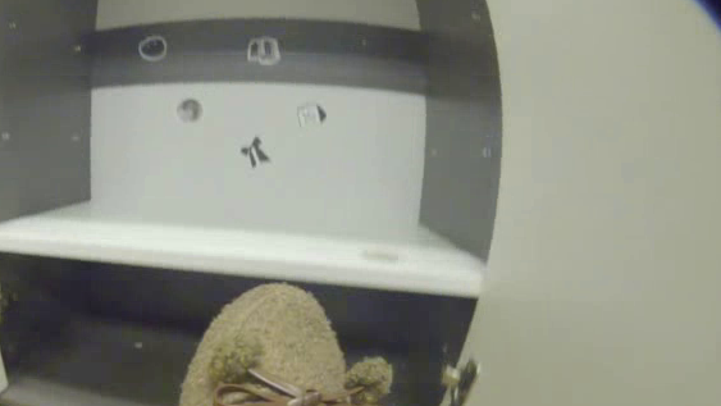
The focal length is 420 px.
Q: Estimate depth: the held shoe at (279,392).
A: roughly 13.2 cm
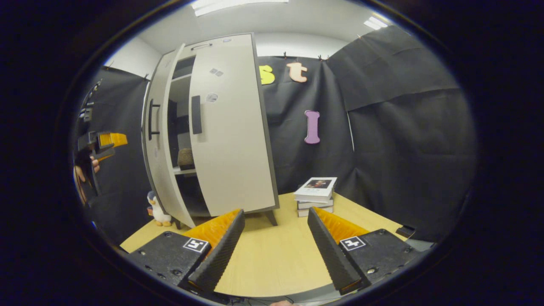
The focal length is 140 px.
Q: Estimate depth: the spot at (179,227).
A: roughly 43.6 cm
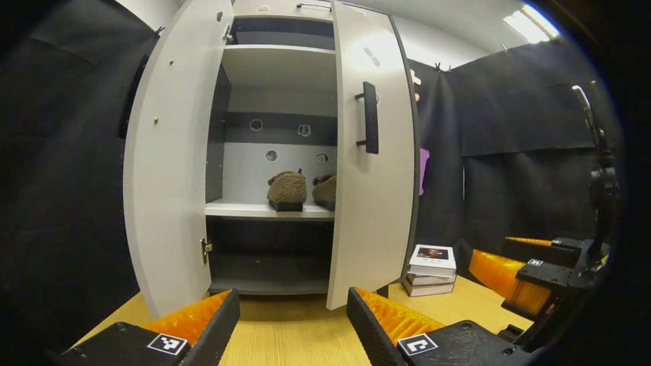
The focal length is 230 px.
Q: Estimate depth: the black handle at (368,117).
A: roughly 35.1 cm
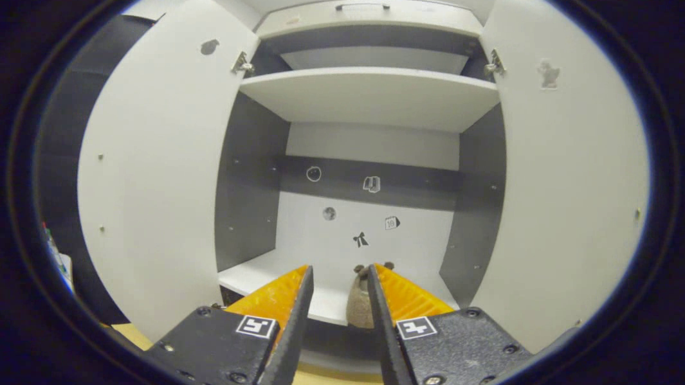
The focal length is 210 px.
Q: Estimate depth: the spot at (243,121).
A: roughly 37.1 cm
